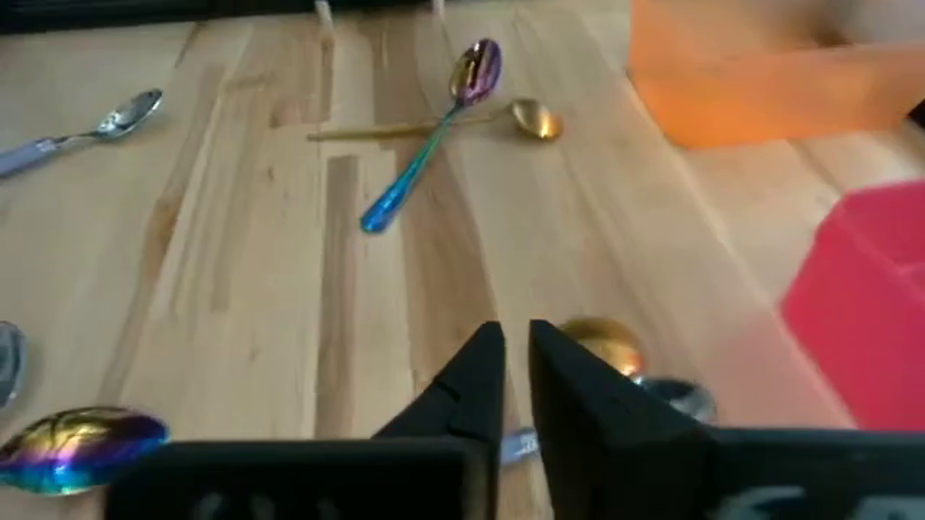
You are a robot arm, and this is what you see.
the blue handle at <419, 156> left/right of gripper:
left
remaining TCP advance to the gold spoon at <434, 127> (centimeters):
24.8
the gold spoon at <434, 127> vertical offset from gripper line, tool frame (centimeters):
2.7 up
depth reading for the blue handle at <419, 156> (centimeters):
31.1
